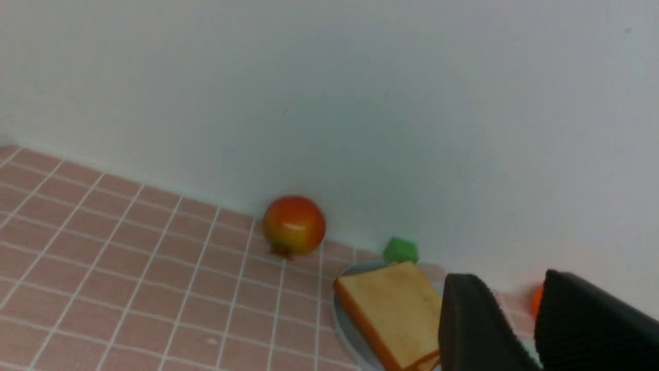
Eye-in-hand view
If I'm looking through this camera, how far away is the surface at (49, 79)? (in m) 0.519 metres
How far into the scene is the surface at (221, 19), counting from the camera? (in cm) 48.4 centimetres
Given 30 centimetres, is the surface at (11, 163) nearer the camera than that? No
